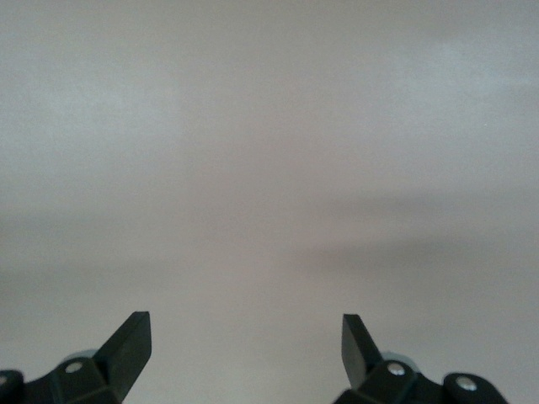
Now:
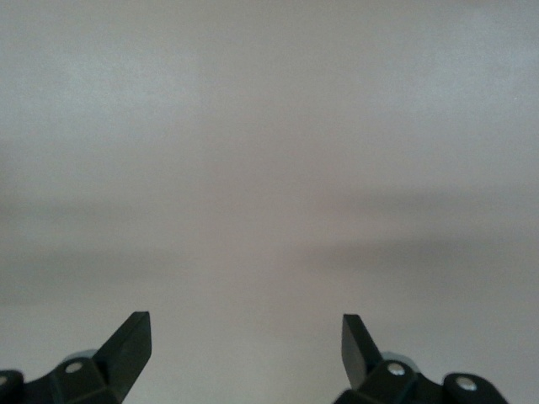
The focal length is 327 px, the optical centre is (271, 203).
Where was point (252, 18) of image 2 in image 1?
[231, 53]
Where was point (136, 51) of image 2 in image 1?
[117, 86]
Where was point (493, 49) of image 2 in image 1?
[462, 79]
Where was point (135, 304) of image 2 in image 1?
hidden
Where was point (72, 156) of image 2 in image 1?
[54, 189]
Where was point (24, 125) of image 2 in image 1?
[6, 160]
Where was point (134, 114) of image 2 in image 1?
[117, 147]
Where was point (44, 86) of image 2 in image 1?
[26, 121]
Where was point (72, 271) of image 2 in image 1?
[56, 304]
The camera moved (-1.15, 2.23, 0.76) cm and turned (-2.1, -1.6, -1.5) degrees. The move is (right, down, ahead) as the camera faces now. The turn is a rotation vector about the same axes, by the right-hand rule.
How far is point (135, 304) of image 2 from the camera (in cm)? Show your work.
Match in image 1: hidden, so can't triangulate
Depth by eye: about 50.5 cm
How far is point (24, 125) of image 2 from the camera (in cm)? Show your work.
Match in image 1: (6, 160)
Lens distortion: small
Corrected for the turn = (6, 160) rotated by (2.1, 1.6, 1.5) degrees = (21, 142)
Shift in y = 142 - 125 = 17 px
Pixels from centre = 142 - 203 = -61 px
Depth = (focal length * move down - pixels from centre * move ahead) / shift = (327 * 2.23 - (-61) * 0.76) / 17 = (729.21 - (-46.36)) / 17 = 775.57 / 17 = 45.6 cm
